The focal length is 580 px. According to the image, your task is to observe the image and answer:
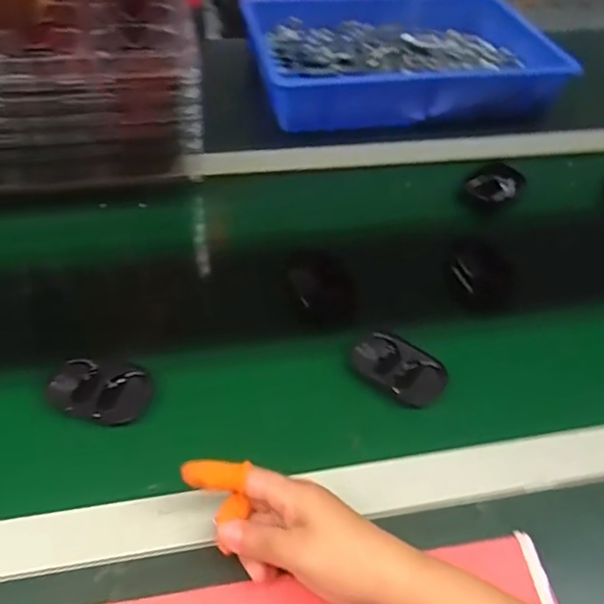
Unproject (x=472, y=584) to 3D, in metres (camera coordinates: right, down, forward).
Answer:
(0.103, 0.171, 0.348)

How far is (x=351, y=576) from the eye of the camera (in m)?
0.345

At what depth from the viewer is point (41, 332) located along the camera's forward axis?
77.9 cm

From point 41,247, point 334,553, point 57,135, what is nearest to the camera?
point 334,553

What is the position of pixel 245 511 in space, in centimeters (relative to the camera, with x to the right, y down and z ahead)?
(-4.0, 14.6, 39.8)

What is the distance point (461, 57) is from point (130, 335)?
2.076 ft

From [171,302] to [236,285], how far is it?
95 millimetres

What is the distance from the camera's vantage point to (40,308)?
771 mm

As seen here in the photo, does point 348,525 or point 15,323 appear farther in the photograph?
point 15,323

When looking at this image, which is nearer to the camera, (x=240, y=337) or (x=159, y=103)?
(x=159, y=103)

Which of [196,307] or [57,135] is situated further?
[196,307]

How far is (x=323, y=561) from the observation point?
34.8cm

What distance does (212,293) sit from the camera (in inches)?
31.29

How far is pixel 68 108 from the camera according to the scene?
1.970ft

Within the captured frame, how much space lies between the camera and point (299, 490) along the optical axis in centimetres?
37.2

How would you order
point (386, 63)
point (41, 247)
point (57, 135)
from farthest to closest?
point (386, 63) > point (41, 247) > point (57, 135)

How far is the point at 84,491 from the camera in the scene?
0.618 metres

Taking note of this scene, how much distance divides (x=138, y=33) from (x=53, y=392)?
0.416m

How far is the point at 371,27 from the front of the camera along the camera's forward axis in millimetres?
949

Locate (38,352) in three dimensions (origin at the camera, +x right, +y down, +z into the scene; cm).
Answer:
(-36.3, 7.0, 78.3)

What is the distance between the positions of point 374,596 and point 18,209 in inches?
24.14

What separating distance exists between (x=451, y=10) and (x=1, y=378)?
0.854 m

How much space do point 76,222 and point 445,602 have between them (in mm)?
620
